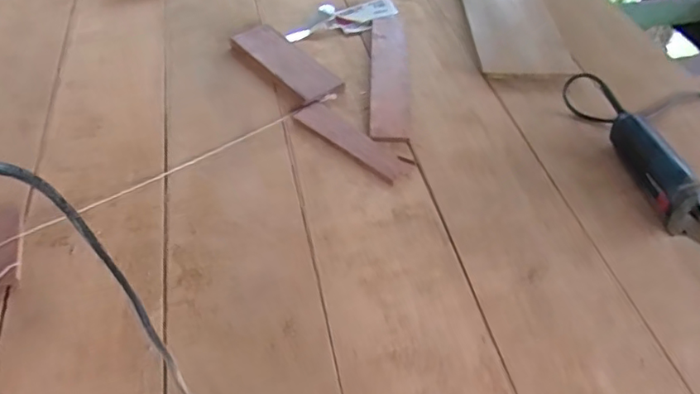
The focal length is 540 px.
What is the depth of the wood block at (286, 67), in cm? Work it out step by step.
Opposite edges: (245, 30), (327, 94)
Physical span ≈ 19.4 cm
Span in the image = √((327 − 245)² + (94 − 30)²) = 104 px
Distance = focal length × physical span ÷ span in the image = 540 × 19.4 ÷ 104 = 100.7 cm
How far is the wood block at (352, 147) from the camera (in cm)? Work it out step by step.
Opposite edges: (304, 108), (404, 176)
Physical span ≈ 19.9 cm
Span in the image = √((404 − 304)² + (176 − 108)²) = 121 px
Distance = focal length × physical span ÷ span in the image = 540 × 19.9 ÷ 121 = 88.8 cm
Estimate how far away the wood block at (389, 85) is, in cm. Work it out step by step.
Opposite edges: (392, 16), (388, 139)
Physical span ≈ 23.2 cm
Span in the image = √((392 − 388)² + (139 − 16)²) = 123 px
Distance = focal length × physical span ÷ span in the image = 540 × 23.2 ÷ 123 = 101.9 cm
